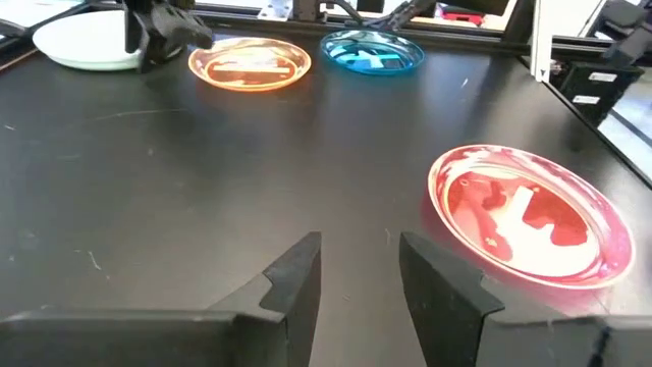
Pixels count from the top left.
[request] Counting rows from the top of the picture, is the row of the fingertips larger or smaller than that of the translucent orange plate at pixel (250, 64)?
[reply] larger
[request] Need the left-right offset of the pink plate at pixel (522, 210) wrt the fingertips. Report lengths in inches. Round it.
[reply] 6 inches to the right
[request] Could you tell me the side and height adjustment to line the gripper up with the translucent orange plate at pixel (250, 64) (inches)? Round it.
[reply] 5 inches to the left, 2 inches up
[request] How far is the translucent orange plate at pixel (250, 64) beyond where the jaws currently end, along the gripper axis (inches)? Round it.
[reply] about 15 inches
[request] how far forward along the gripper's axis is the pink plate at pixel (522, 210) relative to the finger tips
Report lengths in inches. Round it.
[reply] about 6 inches
